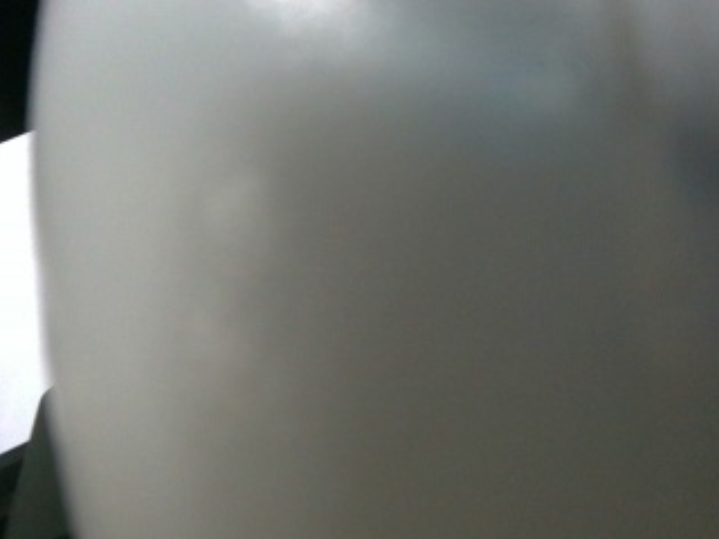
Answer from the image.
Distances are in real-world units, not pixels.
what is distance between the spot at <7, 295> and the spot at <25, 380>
3.1 inches

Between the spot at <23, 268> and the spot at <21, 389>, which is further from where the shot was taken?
the spot at <23, 268>

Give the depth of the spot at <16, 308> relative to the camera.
12.9 inches

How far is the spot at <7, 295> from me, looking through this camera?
13.2 inches

